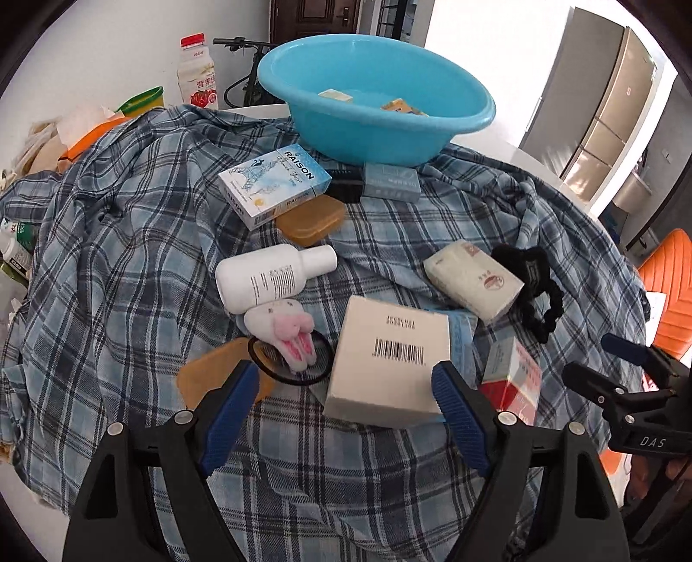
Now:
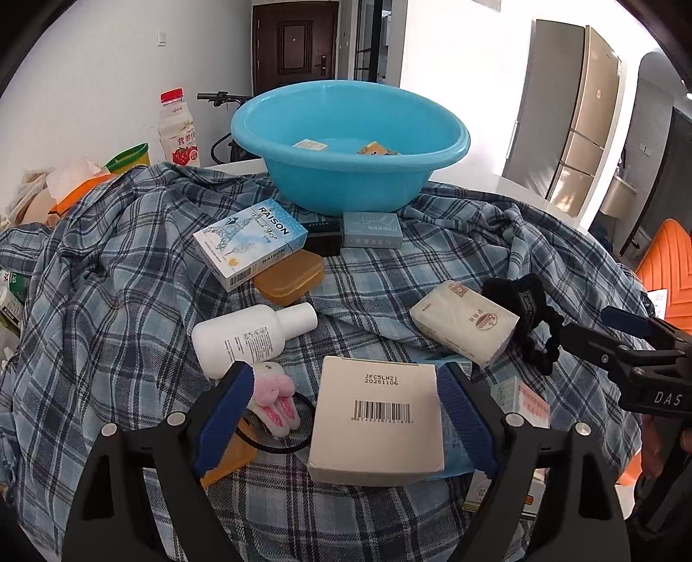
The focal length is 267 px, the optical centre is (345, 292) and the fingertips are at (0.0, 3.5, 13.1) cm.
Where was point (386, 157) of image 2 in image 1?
[411, 115]
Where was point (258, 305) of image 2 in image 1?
[282, 244]
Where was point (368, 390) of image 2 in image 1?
[389, 330]
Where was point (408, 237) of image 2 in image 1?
[425, 194]
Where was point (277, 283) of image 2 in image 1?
[300, 225]
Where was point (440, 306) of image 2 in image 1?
[452, 262]
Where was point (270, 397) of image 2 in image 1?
[292, 332]
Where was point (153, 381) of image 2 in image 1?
[172, 317]
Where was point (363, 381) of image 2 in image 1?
[384, 321]
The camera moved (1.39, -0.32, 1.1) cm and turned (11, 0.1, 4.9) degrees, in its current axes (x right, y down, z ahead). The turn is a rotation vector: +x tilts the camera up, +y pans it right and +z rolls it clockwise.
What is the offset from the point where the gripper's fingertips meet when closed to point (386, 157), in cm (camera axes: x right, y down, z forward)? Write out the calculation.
In image 1: (411, 115)
Lens distortion: too large to triangulate
Depth by eye ≈ 21.1 cm
Right of the camera ≈ 3.6 cm
Down from the camera ≈ -11.9 cm
Offset = (right, down, depth) − fingertips = (3.6, -11.9, 21.1) − (0.0, 3.5, 13.1) = (3.6, -15.4, 8.0) cm
Is that point where the fingertips would close? no
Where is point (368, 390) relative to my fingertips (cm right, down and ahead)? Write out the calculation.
In image 1: (389, 330)
Lens distortion: small
Corrected for the turn = (389, 330) rotated by (-11, -0.1, -4.9) degrees = (396, 380)
Disparity in x = 396 − 368 = 28 px
Pixels from centre = 396 − 345 = 51 px
Depth = (focal length × move right − pixels from centre × move ahead) / disparity = (267 × 1.39 − 51 × 1.1) / 28 = (371.13 − 56.1) / 28 = 315.03 / 28 = 11.3 cm
Right of the camera ≈ 1.0 cm
Down from the camera ≈ 4.3 cm
Offset = (right, down, depth) − fingertips = (1.0, 4.3, 11.3) − (0.0, 3.5, 13.1) = (1.0, 0.8, -1.8) cm
Is that point where the fingertips would close? yes
